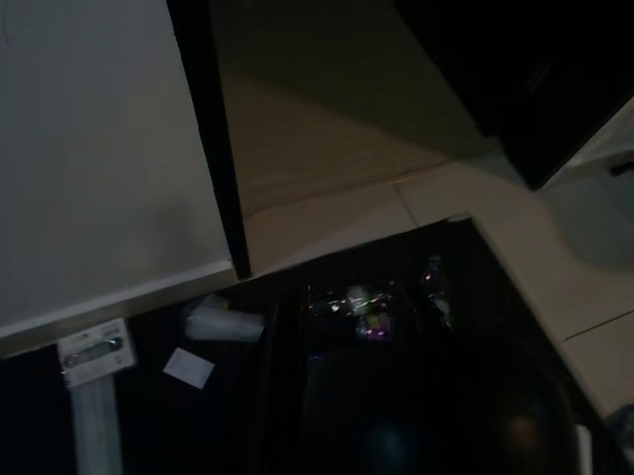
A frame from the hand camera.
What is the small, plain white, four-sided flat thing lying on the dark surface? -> It looks like a small piece of white paper or card.
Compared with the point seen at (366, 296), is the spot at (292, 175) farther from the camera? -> yes
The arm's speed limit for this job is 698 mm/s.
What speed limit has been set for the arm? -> 698 mm/s
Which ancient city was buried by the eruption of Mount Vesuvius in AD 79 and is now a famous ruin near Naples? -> Pompeii
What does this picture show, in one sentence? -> It shows a dark surface with scattered small items, next to a pale wall and a light tiled floor in a dim room.
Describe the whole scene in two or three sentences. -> A dimly lit indoor view looks down at a dark surface with a few small items on it, including a white card and some shiny, crinkly objects. Beyond it are a pale wall edged by a dark vertical strip and a floor of light tiles. A large dark shape fills the lower part of the view.
